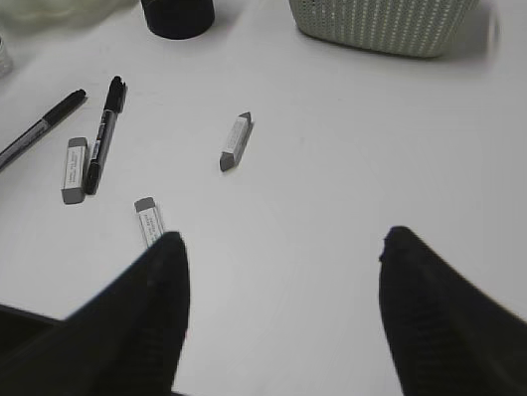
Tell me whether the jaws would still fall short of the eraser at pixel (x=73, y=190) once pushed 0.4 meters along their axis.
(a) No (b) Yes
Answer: a
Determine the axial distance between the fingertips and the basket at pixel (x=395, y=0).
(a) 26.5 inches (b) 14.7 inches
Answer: b
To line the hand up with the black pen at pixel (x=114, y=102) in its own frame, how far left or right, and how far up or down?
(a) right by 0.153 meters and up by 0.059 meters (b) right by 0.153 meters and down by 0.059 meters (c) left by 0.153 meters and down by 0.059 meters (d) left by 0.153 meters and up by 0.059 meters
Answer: c
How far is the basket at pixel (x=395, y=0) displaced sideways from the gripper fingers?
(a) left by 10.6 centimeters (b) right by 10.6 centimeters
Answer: b
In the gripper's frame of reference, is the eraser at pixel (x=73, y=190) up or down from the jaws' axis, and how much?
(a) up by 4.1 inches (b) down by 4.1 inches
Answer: b
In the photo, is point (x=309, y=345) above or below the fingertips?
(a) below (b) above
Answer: a
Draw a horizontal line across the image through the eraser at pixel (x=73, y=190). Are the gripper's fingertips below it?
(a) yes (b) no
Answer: a
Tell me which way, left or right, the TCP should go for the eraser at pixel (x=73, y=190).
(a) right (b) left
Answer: b
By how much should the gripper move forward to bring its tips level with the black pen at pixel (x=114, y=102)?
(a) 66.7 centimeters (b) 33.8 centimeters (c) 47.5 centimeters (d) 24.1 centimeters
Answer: b
